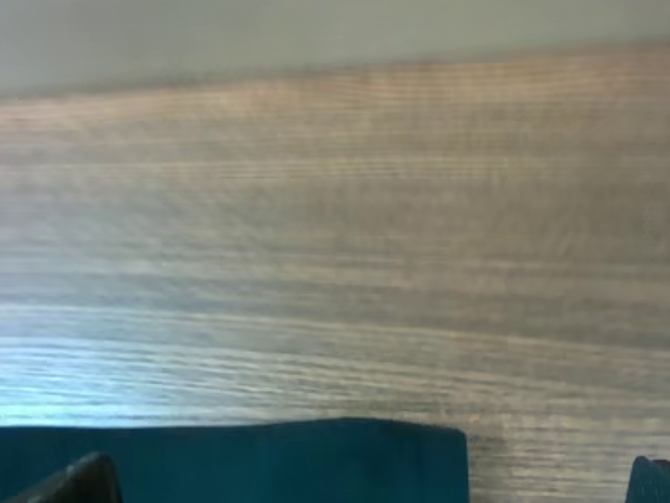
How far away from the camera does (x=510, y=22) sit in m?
0.219

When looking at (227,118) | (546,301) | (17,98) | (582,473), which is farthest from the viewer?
(17,98)

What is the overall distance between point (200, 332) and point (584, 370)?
13.2cm

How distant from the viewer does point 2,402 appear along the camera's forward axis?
0.717ft

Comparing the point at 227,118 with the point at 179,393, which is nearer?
the point at 179,393

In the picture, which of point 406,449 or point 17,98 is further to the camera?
point 17,98

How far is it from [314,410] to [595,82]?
0.163 m

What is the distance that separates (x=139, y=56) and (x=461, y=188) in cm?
14.5

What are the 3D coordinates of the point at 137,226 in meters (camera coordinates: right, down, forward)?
(-0.077, -0.010, 0.237)

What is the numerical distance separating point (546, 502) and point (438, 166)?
0.122 meters

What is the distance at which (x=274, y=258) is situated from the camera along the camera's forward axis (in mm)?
219

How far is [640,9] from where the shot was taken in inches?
8.19

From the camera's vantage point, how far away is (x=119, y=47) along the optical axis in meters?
0.248

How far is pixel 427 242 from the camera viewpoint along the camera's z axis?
8.22 inches

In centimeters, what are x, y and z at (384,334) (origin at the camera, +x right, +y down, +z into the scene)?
(1.7, 2.8, 19.9)

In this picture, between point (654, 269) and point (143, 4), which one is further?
point (143, 4)

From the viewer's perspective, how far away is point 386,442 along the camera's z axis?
0.184 metres

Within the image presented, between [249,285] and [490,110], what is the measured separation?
0.375 ft

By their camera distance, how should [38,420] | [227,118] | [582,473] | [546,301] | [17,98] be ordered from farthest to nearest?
[17,98], [227,118], [38,420], [546,301], [582,473]

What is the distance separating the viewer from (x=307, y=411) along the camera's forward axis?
194mm

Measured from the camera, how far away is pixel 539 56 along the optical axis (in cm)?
23.0

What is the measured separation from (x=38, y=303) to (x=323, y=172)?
0.120m

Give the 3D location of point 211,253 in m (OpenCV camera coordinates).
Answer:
(-0.046, 0.001, 0.225)
